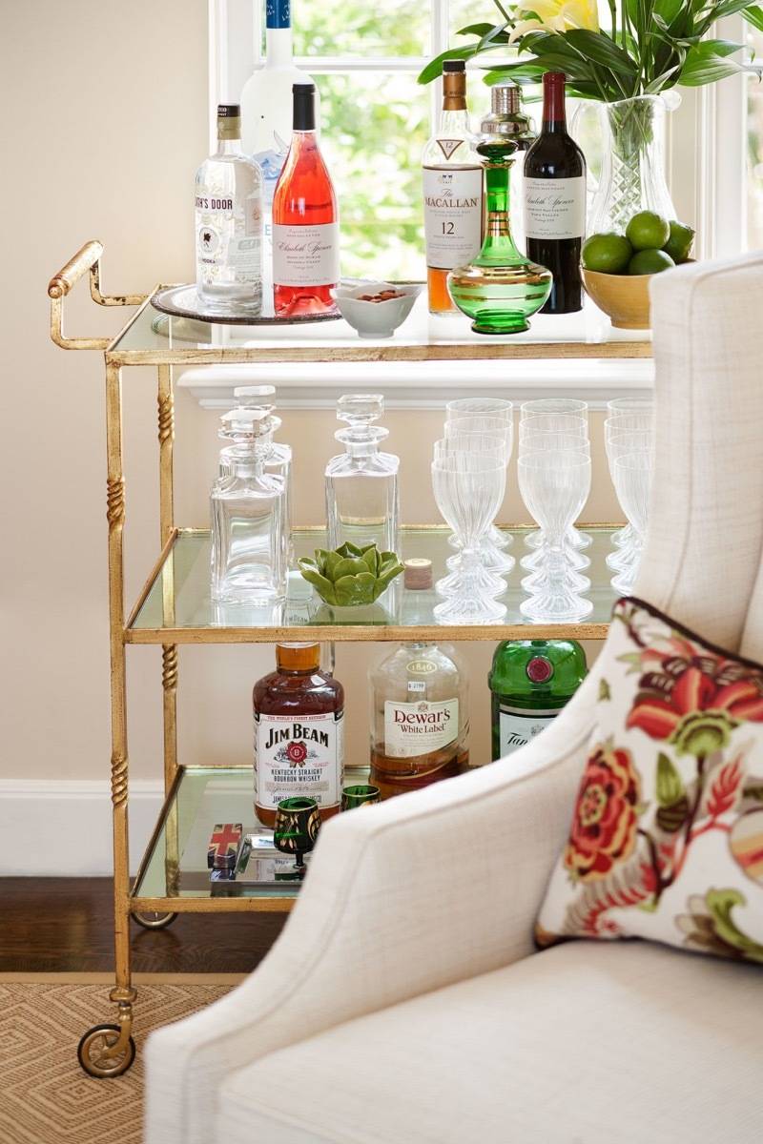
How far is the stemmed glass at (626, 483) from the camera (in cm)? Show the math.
Edge pixels: (626, 400), (626, 589)
True size ≈ 24.6 cm
Size in pixels = 589 - 400 = 189 px
Focal length ≈ 3190 px
Depth = focal length · true size / size in pixels = 3190 · 24.6 / 189 = 415.2 cm
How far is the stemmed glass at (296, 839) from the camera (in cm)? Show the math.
Edge pixels: (300, 796), (292, 881)
True size ≈ 11.4 cm
Size in pixels = √((300 - 292)² + (881 - 796)²) = 85 px
Depth = focal length · true size / size in pixels = 3190 · 11.4 / 85 = 427.8 cm
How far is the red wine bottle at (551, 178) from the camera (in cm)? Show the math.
Edge pixels: (555, 72), (554, 314)
True size ≈ 30.7 cm
Size in pixels = √((555 - 554)² + (314 - 72)²) = 242 px
Depth = focal length · true size / size in pixels = 3190 · 30.7 / 242 = 404.7 cm
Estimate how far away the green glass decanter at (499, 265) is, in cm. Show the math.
Edge pixels: (515, 142), (473, 332)
True size ≈ 24.2 cm
Size in pixels = √((515 - 473)² + (332 - 142)²) = 195 px
Depth = focal length · true size / size in pixels = 3190 · 24.2 / 195 = 395.9 cm
